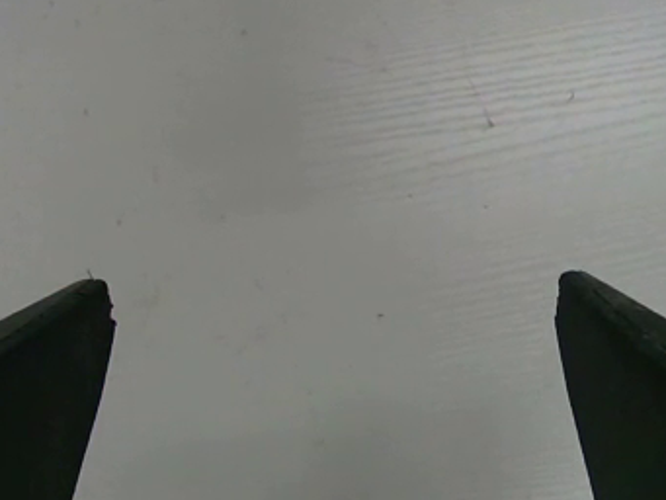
How far off is the surface at (592, 102) from whoever took this picture?
33 centimetres.
Could you estimate how far the surface at (557, 415) is from the camera?
34 centimetres.
How far apart, point to point, are the surface at (520, 491) and the surface at (139, 114)?
25 centimetres.
Camera distance of the surface at (194, 407)?
36 centimetres.
Find the distance between the surface at (139, 114) and the camera.
37 centimetres.
